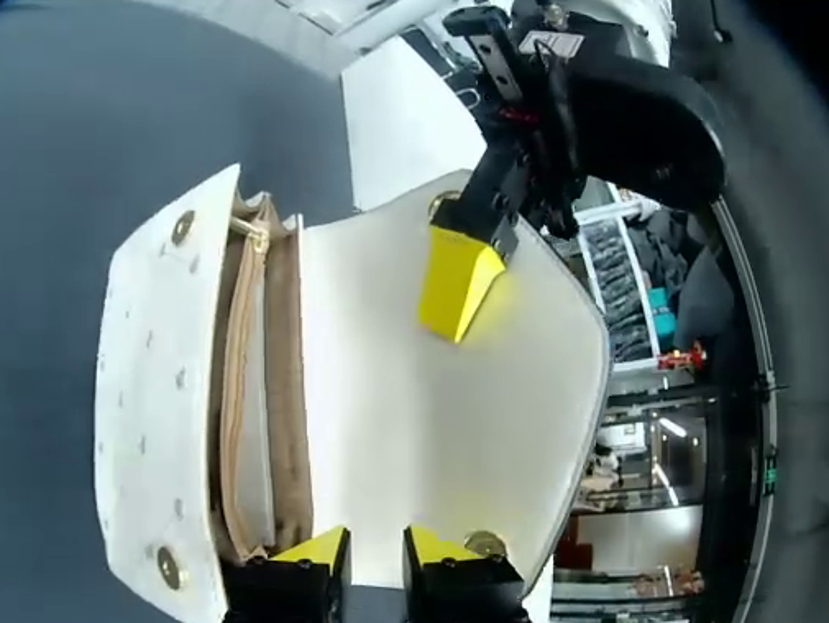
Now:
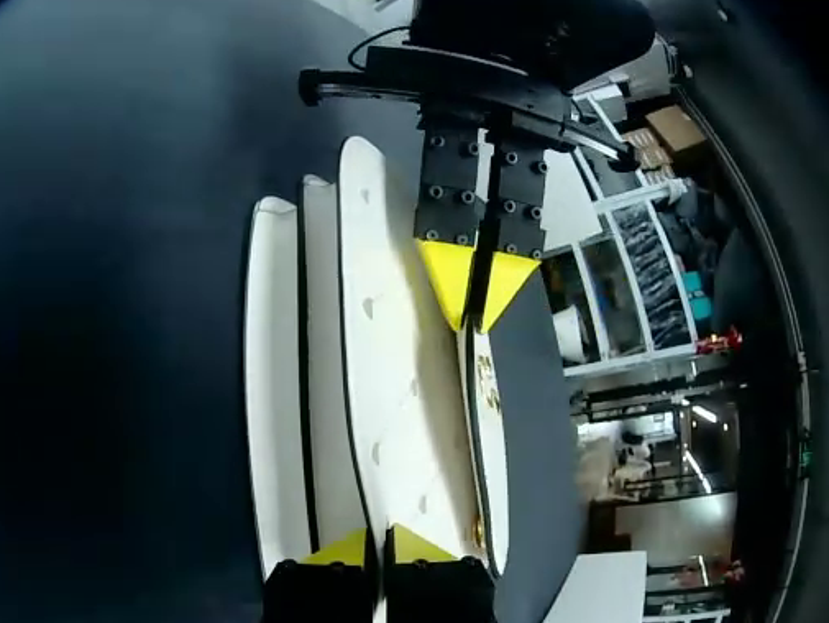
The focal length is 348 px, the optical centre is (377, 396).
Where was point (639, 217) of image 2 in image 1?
[608, 233]
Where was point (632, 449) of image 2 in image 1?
[600, 460]
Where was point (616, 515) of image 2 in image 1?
[578, 524]
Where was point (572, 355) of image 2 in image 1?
hidden
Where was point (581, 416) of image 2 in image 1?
hidden
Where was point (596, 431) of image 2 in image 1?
hidden
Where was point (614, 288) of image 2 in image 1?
hidden
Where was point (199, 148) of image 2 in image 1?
[117, 227]
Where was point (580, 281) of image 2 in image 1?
hidden
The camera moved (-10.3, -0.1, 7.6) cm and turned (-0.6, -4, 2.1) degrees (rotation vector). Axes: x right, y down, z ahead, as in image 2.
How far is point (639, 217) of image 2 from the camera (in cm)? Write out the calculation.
Match in image 1: (608, 233)
Lens distortion: too large to triangulate
Depth by eye ≈ 173.7 cm
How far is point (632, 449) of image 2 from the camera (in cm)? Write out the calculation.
Match in image 1: (600, 460)
Lens distortion: too large to triangulate
Depth by eye ≈ 319.2 cm
